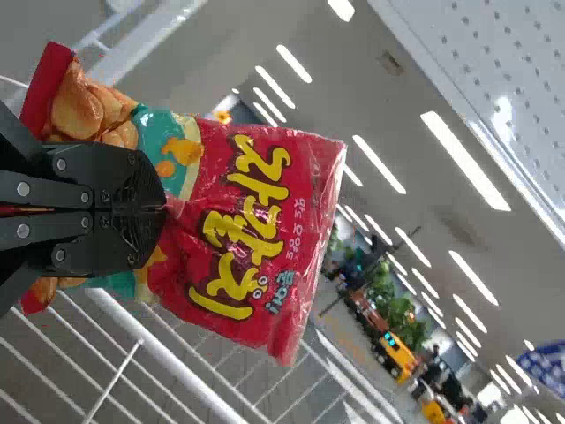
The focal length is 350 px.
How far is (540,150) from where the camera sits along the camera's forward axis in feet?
1.055

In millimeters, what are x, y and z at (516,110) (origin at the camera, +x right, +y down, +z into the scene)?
(215, -90, 315)

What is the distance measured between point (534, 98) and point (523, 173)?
0.069 metres

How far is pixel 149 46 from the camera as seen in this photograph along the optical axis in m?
0.285

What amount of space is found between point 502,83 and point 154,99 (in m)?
1.197

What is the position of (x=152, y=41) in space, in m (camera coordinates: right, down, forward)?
(-0.107, -0.138, 0.284)

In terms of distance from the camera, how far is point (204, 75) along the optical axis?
1384 mm

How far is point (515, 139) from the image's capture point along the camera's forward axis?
31.8 centimetres

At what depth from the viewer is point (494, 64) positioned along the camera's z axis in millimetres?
309

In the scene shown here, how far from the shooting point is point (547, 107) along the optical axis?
1.045 ft

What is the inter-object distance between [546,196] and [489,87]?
11.8 centimetres

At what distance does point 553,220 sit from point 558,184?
0.035 m

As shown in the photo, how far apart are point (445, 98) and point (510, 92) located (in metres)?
0.064

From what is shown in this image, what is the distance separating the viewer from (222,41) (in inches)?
49.35

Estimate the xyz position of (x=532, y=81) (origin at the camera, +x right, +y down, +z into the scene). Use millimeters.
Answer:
(230, -116, 315)

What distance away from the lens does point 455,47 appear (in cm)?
30.4

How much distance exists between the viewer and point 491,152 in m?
0.316

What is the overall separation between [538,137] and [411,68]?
13.7 centimetres
